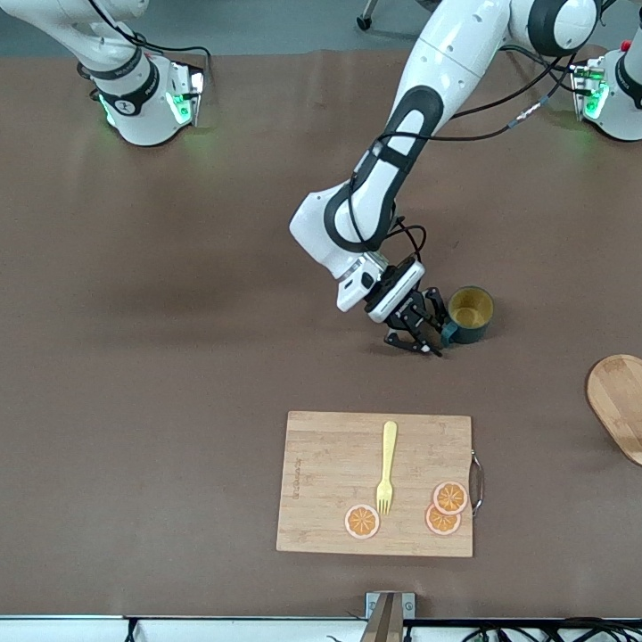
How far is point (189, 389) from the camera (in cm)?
109.9
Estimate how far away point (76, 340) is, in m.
1.138
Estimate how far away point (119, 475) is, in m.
1.045
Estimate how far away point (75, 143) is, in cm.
128.6
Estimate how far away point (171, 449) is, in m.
1.058
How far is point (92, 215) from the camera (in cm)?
123.4
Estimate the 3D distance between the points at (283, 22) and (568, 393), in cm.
214.6
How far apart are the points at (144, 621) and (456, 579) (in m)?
0.520
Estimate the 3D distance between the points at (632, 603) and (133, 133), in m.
1.310
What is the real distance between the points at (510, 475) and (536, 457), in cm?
5.7
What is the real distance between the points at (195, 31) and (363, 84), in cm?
150.7
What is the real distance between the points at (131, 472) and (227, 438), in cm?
17.6
